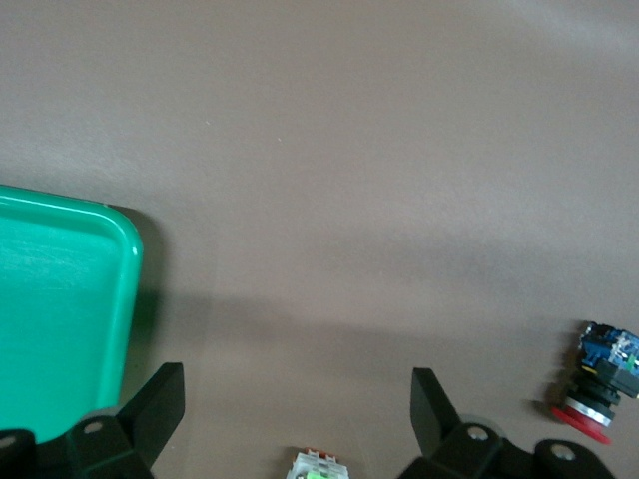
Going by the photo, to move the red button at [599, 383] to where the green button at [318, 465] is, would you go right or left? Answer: Left.
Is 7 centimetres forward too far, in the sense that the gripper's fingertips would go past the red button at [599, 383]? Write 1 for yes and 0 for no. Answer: 0
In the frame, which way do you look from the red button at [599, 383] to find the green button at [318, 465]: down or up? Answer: Down.
